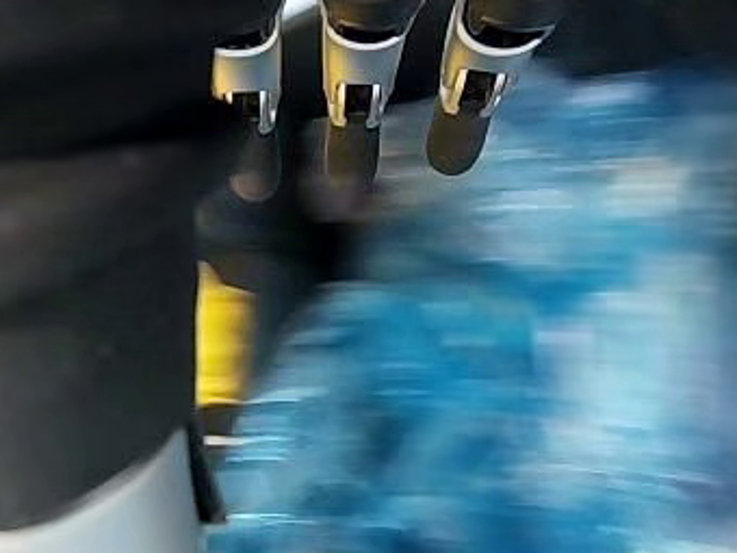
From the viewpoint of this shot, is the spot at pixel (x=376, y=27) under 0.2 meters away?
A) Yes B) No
A
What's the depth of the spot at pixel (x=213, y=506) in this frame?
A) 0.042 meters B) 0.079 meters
B
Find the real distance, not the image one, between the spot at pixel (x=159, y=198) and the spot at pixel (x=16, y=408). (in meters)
0.022 meters.
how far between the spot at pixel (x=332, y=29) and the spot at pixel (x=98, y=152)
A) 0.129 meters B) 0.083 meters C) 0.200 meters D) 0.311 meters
B
